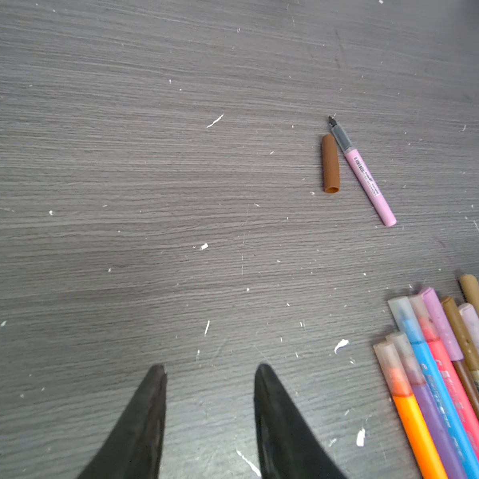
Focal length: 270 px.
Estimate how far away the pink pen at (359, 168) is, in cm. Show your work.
True size ≈ 12.5 cm
Endpoints: (329, 116), (392, 225)
Size in the image = √((392 - 329)² + (225 - 116)²) = 126 px
Depth = focal length · true size / size in the image = 270 · 12.5 / 126 = 26.8 cm
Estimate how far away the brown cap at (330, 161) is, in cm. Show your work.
True size ≈ 6.0 cm
Endpoints: (329, 134), (332, 193)
Size in the image = √((332 - 329)² + (193 - 134)²) = 59 px
Depth = focal length · true size / size in the image = 270 · 6.0 / 59 = 27.5 cm
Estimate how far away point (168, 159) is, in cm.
23.2
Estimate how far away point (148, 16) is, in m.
0.28
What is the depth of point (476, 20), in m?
0.46
